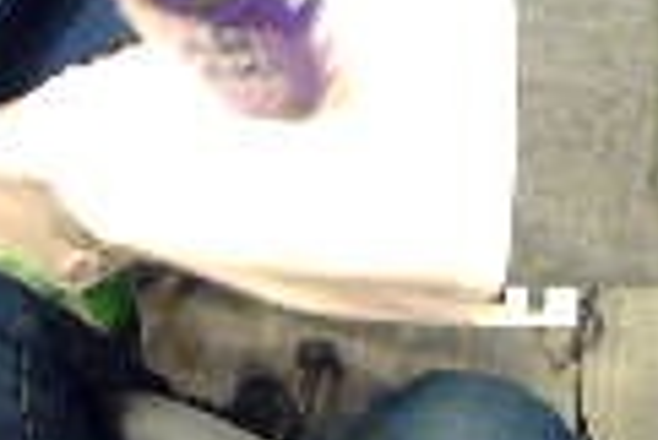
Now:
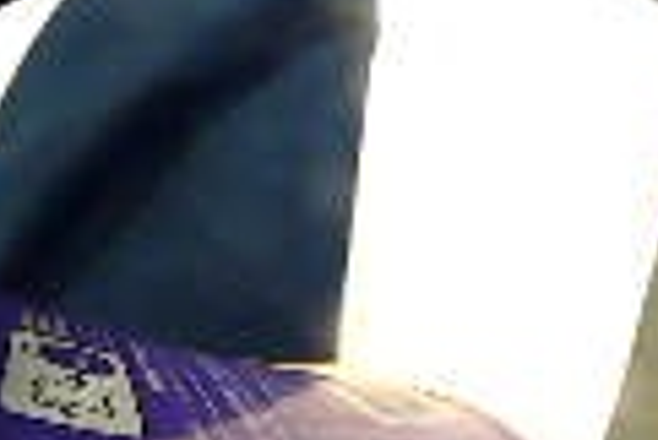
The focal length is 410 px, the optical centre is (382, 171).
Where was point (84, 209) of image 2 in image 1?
out of view
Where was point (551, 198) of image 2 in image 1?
out of view
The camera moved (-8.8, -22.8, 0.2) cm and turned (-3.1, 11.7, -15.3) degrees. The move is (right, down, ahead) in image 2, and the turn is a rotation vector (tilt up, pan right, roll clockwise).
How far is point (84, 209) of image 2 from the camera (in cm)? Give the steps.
Same point in image 1: out of view, so can't triangulate
Estimated depth ≈ 16.4 cm
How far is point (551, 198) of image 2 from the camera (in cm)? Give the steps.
Same point in image 1: out of view, so can't triangulate
Estimated depth ≈ 22.9 cm
